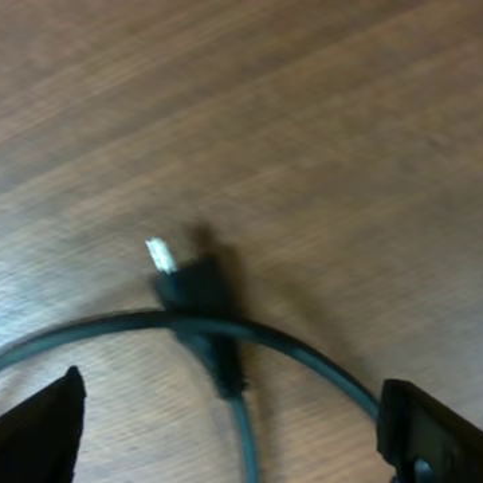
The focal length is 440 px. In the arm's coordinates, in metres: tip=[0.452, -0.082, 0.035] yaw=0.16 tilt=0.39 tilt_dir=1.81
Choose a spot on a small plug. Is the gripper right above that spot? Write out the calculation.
Small plug: at (192, 287)
Going straight down, the gripper lands at: (241, 346)
Error right in the picture ≈ -0.016 m
Error up in the picture ≈ 0.019 m
Picture right, in the arm's axes = (cos(yaw), sin(yaw)) = (cos(0.16), sin(0.16)) = (0.987, 0.159)
Picture up, in the arm's axes = (-sin(yaw), cos(yaw)) = (-0.159, 0.987)
Move = error right × picture right + error up × picture up = -0.016 × (0.987, 0.159) + 0.019 × (-0.159, 0.987) = (-0.019, 0.016) m
New position = tip + move = (0.452, -0.082) + (-0.019, 0.016) = (0.433, -0.066) m
Distance to move = √((-0.019)² + 0.016²) = 0.025 m
Lined up (within 0.02 m)? 0.025 ≥ 0.02, so no
